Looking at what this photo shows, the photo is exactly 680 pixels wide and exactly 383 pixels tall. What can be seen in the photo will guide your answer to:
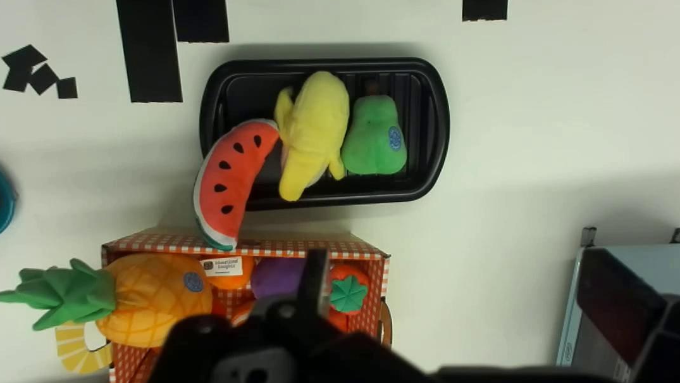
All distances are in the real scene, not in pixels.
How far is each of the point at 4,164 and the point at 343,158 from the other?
339mm

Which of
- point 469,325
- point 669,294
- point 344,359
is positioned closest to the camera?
point 344,359

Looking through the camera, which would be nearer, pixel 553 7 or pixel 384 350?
pixel 384 350

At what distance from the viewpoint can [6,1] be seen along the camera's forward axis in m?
0.438

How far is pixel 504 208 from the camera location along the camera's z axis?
0.553m

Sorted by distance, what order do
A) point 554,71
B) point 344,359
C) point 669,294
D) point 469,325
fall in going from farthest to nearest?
point 469,325 > point 554,71 > point 669,294 > point 344,359

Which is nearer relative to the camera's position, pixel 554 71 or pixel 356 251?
pixel 356 251

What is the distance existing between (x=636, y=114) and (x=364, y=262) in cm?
36.1

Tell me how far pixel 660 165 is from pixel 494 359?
0.330 metres

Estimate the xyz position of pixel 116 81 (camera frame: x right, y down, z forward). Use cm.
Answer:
(-21.7, -10.7, 46.7)

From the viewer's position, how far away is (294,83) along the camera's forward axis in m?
0.476

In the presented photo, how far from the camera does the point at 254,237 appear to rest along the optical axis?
0.517 m

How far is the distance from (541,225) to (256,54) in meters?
0.390

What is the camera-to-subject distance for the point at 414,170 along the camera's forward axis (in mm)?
516

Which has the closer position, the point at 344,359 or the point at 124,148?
the point at 344,359

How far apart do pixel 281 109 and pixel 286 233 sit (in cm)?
14.4

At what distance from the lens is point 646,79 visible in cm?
51.7

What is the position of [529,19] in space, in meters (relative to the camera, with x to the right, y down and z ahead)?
(0.199, -0.181, 0.483)

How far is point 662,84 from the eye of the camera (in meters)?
0.521

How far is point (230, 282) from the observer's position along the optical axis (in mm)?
485

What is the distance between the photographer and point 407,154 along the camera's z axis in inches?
20.14

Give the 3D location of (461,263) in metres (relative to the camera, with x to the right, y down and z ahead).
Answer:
(0.152, 0.090, 0.572)

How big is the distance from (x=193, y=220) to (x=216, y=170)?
0.118 metres
